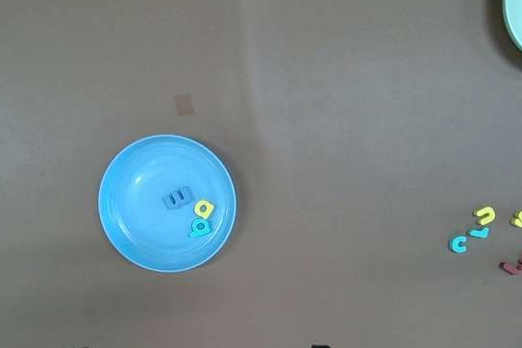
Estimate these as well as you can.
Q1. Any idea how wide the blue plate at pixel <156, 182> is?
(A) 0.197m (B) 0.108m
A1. A

